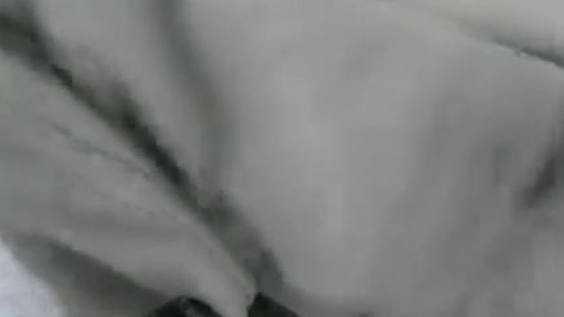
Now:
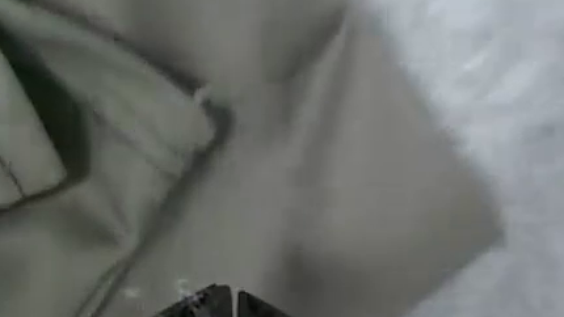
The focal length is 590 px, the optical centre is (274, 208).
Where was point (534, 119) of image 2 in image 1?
out of view
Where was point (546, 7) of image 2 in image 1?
out of view
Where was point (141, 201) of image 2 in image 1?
out of view
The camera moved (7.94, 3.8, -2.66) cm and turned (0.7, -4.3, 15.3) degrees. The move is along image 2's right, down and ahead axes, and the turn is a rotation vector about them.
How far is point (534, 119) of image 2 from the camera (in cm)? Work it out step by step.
Match in image 1: out of view, so can't triangulate
Depth by eye ~ 17.8 cm
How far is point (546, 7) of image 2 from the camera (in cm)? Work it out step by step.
Match in image 1: out of view, so can't triangulate
Depth by eye ~ 17.1 cm
